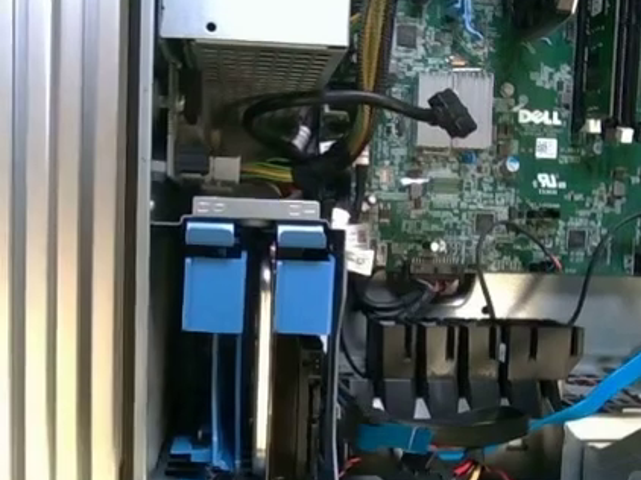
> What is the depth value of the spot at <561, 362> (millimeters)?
294 millimeters
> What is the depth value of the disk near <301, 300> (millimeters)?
213 millimeters
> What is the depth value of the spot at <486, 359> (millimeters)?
289 millimeters
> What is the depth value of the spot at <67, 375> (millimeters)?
355 millimeters
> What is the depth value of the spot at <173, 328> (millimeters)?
240 millimeters
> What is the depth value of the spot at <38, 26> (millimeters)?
350 millimeters
